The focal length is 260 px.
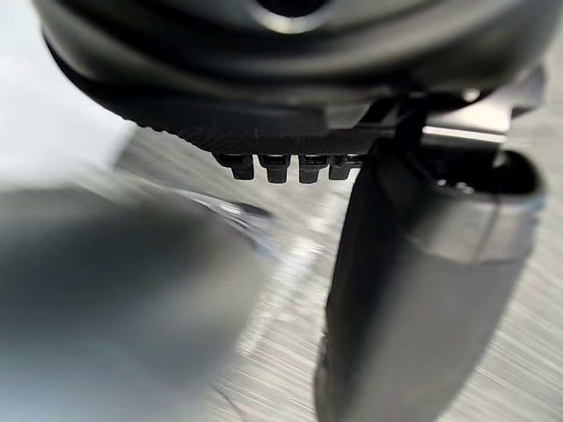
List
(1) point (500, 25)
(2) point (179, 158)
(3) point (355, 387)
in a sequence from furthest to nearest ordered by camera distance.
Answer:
(2) point (179, 158) → (3) point (355, 387) → (1) point (500, 25)

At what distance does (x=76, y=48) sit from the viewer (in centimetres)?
3.8

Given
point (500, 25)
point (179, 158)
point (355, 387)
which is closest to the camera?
point (500, 25)

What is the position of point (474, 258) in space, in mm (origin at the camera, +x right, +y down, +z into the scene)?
(27, 5, 39)

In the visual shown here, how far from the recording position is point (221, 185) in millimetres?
619

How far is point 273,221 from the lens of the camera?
0.638 m

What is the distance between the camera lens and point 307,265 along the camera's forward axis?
65.6 cm

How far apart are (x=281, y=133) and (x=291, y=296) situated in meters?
0.635

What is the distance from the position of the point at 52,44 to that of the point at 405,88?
5.4 centimetres

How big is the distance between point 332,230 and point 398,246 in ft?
2.038

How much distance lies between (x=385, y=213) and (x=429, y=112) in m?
0.017

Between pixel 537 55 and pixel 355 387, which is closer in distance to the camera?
pixel 537 55

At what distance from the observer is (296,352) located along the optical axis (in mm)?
669

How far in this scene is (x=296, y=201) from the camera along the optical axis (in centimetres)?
64.2

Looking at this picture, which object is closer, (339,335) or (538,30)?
(538,30)

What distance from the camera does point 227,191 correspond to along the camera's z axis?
621 millimetres

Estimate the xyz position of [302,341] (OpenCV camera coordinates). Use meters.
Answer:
(0.024, 0.299, 0.669)

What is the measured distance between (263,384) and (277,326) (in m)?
0.152

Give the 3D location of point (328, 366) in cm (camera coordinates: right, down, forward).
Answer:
(0.9, 3.5, 6.4)

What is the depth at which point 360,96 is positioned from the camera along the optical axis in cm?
4.2

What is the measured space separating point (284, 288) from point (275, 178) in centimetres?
58.1

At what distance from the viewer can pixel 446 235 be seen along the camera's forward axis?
0.038 m

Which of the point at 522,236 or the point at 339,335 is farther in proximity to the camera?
the point at 339,335
